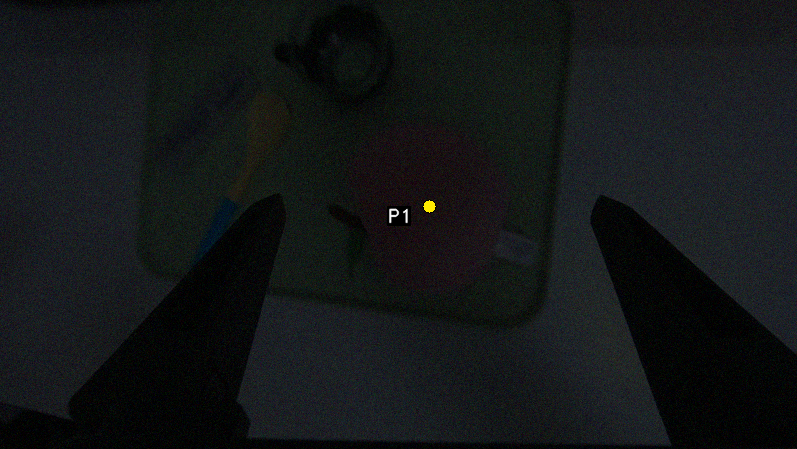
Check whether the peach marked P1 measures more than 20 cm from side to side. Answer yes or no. No
